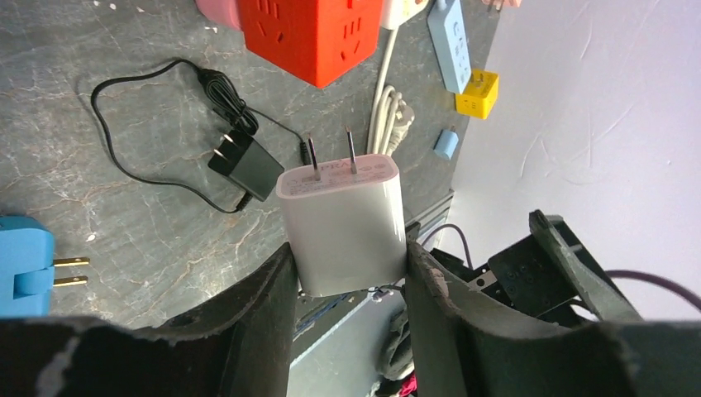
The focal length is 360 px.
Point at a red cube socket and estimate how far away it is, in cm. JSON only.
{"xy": [312, 35], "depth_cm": 17.8}
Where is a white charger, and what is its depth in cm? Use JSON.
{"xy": [339, 194], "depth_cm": 11.4}
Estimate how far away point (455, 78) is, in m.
0.553
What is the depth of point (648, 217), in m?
0.681
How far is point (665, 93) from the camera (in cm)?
62.0
